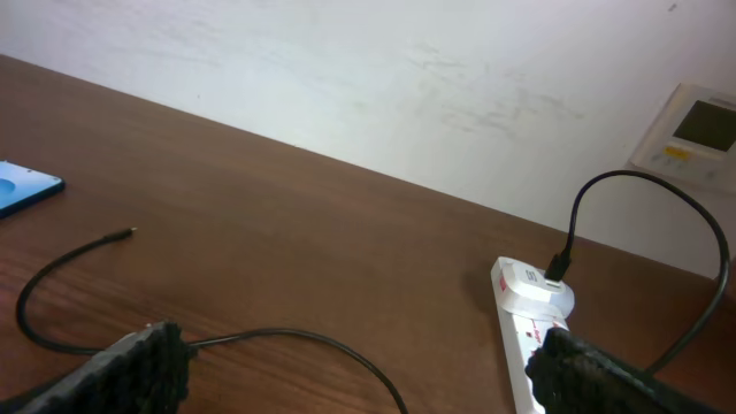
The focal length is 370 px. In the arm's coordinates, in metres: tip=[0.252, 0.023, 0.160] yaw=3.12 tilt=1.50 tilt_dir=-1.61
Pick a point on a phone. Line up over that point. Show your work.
Phone: at (29, 185)
Going straight down, the gripper lands: below the image
Offset right in the image ≈ -0.297 m
Offset up in the image ≈ 0.258 m
Image right, in the arm's axes = (cos(yaw), sin(yaw)) = (cos(3.12), sin(3.12)) = (-1.000, 0.022)
Image up, in the arm's axes = (-sin(yaw), cos(yaw)) = (-0.022, -1.000)
Move = offset right · image right + offset up · image up = -0.297 · (-1.000, 0.022) + 0.258 · (-0.022, -1.000) = (0.291, -0.265) m
Target = tip + move = (0.252, 0.023) + (0.291, -0.265) = (0.543, -0.242) m
Distance to move = √(0.291² + (-0.265)²) = 0.394 m
Lined up to begin with (within 0.02 m)? 0.394 ≥ 0.02, so no
